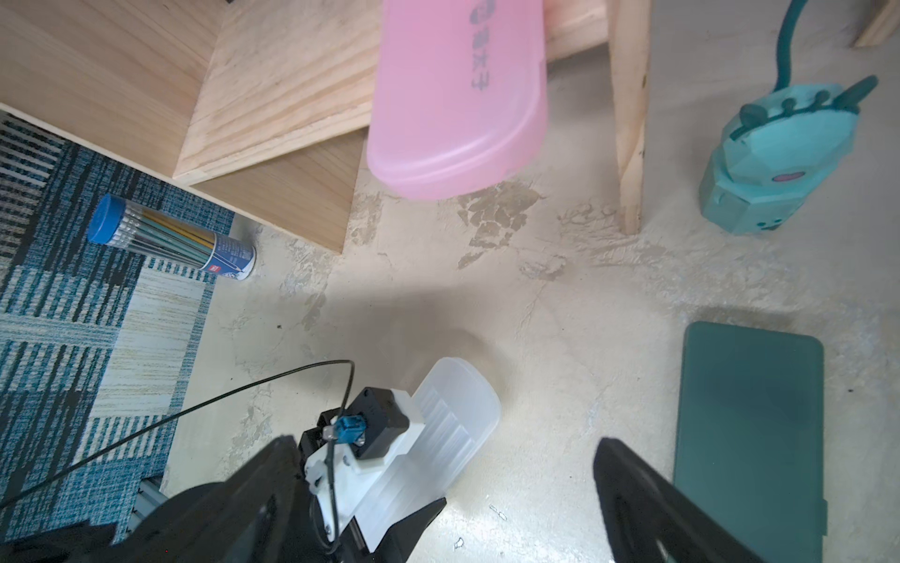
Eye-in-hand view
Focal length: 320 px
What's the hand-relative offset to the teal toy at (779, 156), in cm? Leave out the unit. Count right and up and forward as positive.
[+19.3, +6.5, +13.3]
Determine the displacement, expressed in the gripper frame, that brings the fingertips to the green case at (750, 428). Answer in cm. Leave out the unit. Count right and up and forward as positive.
[+20.3, -8.9, +8.6]
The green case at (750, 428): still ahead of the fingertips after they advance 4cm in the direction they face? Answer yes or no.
yes
